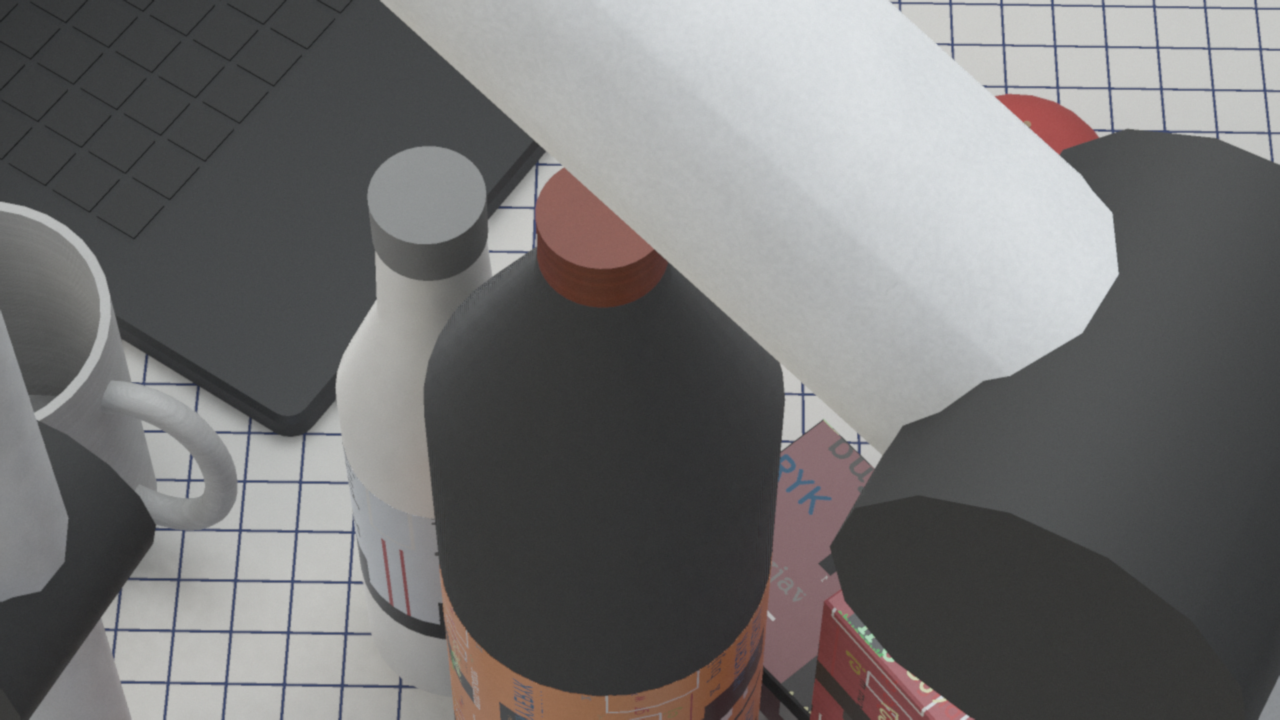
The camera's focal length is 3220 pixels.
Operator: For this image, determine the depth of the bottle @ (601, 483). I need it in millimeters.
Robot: The bottle @ (601, 483) sits about 749 millimeters away.
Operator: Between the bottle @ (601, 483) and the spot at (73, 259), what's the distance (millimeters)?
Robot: The distance is about 269 millimeters.
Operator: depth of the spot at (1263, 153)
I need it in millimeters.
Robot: Roughly 1105 millimeters.
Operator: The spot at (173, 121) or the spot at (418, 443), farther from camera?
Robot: The spot at (173, 121).
